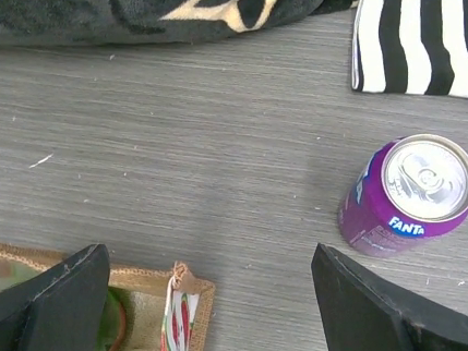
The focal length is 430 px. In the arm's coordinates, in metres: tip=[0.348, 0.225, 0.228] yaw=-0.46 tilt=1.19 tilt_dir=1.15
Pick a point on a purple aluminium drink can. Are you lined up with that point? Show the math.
Purple aluminium drink can: pixel (414, 193)
Going straight down, the gripper lands at: (241, 305)
Gap right in the picture ≈ 0.107 m
Gap up in the picture ≈ 0.052 m
Picture right, in the arm's axes = (cos(yaw), sin(yaw)) = (cos(-0.46), sin(-0.46)) = (0.896, -0.444)
Picture up, in the arm's axes = (-sin(yaw), cos(yaw)) = (0.444, 0.896)
Move = gap right × picture right + gap up × picture up = 0.107 × (0.896, -0.444) + 0.052 × (0.444, 0.896) = (0.119, -0.001) m
Target = tip + move = (0.348, 0.225) + (0.119, -0.001) = (0.467, 0.224) m
Distance to move = √(0.119² + (-0.001)²) = 0.119 m
Lined up (within 0.02 m)? 0.119 ≥ 0.02, so no
